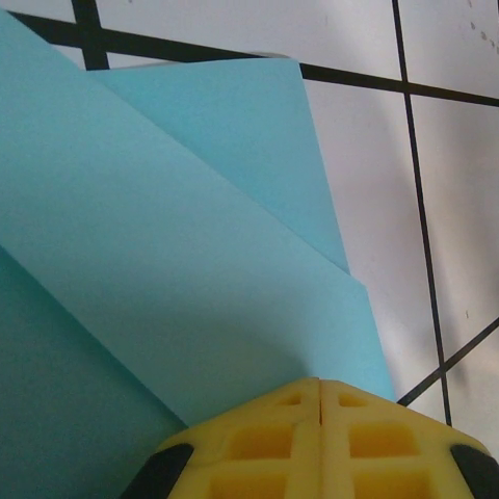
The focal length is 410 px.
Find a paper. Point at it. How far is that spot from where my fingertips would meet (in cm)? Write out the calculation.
Where the fingertips would meet: pixel (315, 401), depth ≈ 9.4 cm
Paper: pixel (199, 290), depth ≈ 8.1 cm
Forward = object depth - fingertip depth = 8.1 - 9.4 = -1.3 cm
Right of the fingertips ≈ -2.3 cm
Down from the fingertips ≈ -2.7 cm
Distance = √(forward² + right² + down²) = √((-1.3)² + (-2.3)² + (-2.7)²) = 3.8 cm
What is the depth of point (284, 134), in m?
0.10
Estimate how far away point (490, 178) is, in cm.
18.5
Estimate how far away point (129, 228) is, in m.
0.07
